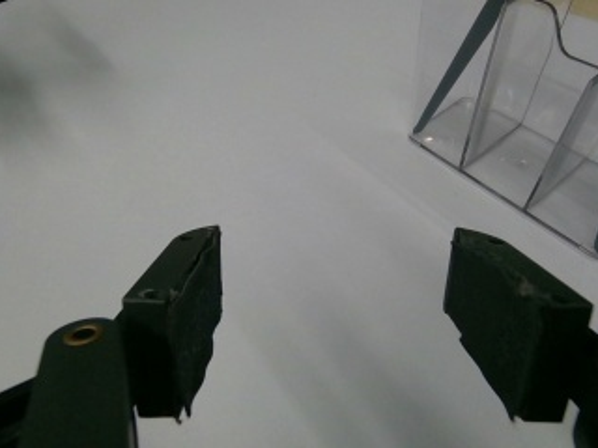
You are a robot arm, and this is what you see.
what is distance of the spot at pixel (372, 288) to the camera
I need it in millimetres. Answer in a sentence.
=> From where the picture was taken, the spot at pixel (372, 288) is about 195 millimetres away.
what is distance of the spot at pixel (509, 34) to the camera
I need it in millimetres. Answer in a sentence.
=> From where the picture was taken, the spot at pixel (509, 34) is about 162 millimetres away.
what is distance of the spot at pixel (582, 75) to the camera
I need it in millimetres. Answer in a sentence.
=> From where the picture was taken, the spot at pixel (582, 75) is about 150 millimetres away.
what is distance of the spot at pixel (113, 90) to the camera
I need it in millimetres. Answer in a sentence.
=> From where the picture was taken, the spot at pixel (113, 90) is about 328 millimetres away.
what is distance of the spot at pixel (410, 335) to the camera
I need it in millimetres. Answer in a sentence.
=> From where the picture was taken, the spot at pixel (410, 335) is about 179 millimetres away.
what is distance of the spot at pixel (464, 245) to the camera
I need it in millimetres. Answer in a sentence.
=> From where the picture was taken, the spot at pixel (464, 245) is about 90 millimetres away.
